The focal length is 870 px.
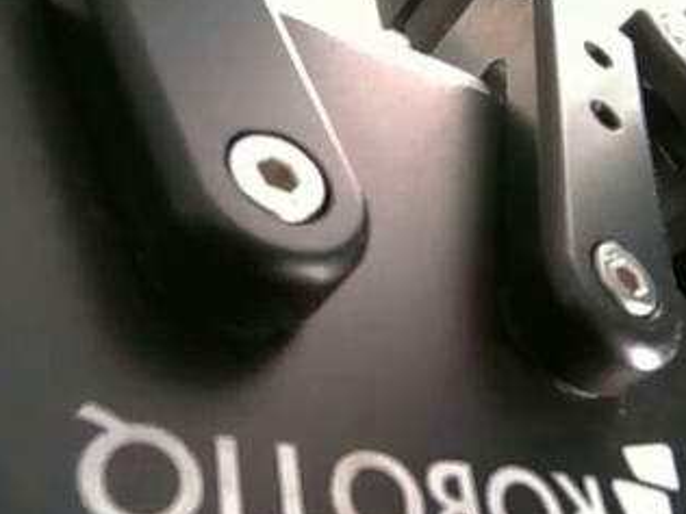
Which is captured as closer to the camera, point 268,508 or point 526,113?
point 268,508

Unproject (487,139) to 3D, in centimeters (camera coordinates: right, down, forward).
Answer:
(1.6, -1.3, 9.7)

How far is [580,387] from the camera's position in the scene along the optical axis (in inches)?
3.18

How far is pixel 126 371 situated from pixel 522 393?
36 millimetres

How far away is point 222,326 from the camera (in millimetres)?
67

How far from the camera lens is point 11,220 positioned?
65 millimetres

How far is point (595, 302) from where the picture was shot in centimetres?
7.7

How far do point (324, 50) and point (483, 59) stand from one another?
1.19 inches

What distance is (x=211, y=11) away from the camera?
75 mm

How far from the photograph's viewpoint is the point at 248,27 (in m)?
0.08

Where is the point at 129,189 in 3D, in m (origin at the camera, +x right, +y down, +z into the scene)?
(-0.016, -0.005, 0.067)

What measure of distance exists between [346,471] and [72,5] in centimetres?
4.4

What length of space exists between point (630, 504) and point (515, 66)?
0.05 meters

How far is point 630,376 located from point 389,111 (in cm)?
3.6

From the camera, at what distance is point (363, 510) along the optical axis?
0.06 meters

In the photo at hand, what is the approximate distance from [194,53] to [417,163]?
0.089ft

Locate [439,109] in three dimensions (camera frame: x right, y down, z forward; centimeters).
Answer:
(1.1, -1.6, 9.6)

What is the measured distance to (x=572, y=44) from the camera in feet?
0.34

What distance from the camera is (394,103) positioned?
9.3 centimetres
